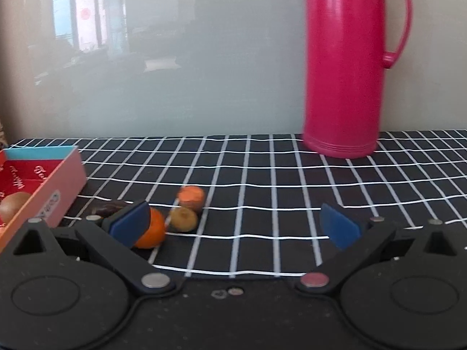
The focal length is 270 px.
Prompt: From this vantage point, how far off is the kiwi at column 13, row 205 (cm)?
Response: ~22 cm.

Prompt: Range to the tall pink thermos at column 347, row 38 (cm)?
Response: ~34 cm.

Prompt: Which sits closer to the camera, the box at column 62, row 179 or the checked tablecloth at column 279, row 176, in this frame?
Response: The box.

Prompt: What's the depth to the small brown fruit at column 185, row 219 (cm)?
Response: ~26 cm.

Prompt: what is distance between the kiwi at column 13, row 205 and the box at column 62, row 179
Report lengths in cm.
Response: ~8 cm.

